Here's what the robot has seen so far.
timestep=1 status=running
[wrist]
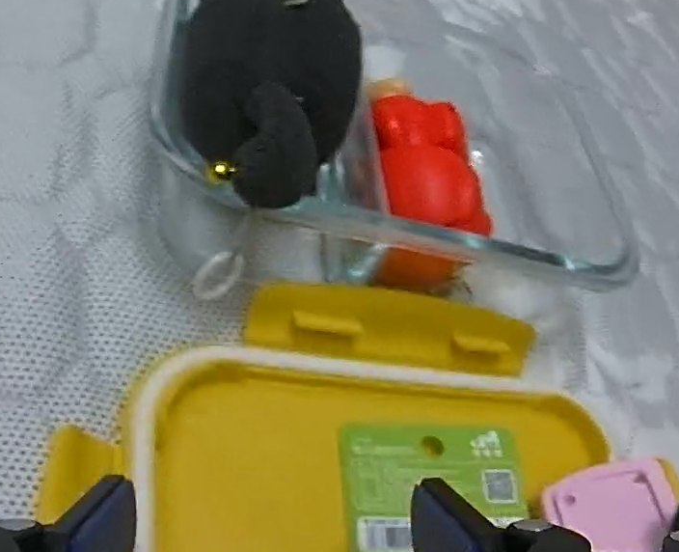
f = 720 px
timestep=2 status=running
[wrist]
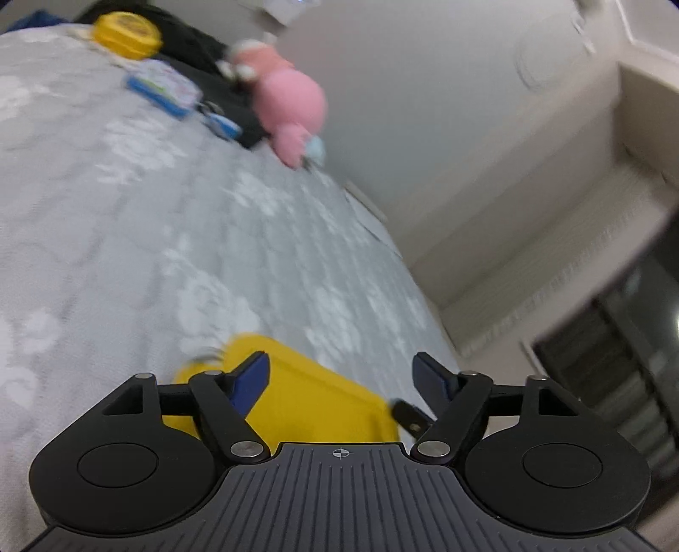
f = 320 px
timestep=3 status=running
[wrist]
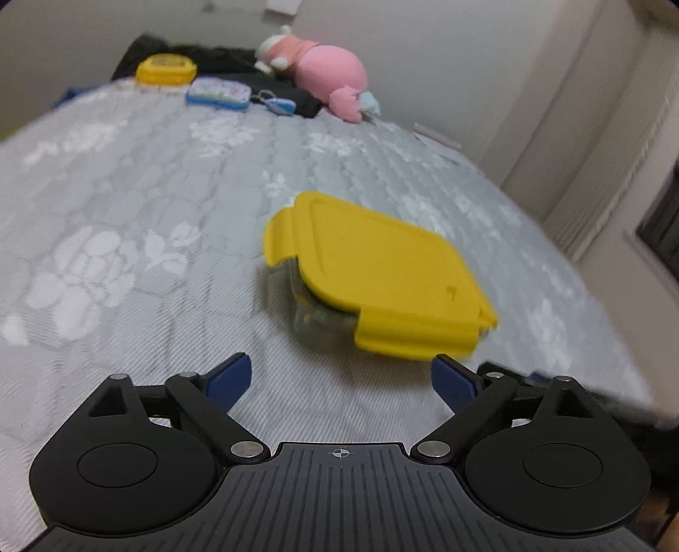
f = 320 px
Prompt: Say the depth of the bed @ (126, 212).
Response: Approx. 26.4 cm

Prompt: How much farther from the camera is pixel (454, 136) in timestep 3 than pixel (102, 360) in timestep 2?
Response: 116.4 cm

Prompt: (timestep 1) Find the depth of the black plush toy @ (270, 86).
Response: Approx. 21.9 cm

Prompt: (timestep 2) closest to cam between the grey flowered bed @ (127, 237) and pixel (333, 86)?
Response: The grey flowered bed @ (127, 237)

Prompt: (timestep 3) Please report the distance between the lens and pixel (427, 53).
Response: Approx. 106.2 cm

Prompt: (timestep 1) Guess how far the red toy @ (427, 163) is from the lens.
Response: Approx. 25.5 cm

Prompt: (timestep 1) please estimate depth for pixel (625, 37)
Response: Approx. 56.6 cm

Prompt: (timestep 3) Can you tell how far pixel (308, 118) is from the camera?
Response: Approx. 76.5 cm

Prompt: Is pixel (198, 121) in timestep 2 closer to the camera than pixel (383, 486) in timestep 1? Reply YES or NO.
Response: NO

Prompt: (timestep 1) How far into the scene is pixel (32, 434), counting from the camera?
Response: Approx. 18.3 cm

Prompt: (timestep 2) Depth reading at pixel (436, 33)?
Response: Approx. 93.5 cm

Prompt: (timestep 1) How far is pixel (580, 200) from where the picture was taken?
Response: Approx. 37.0 cm

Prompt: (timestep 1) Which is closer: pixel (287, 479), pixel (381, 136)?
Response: Pixel (287, 479)

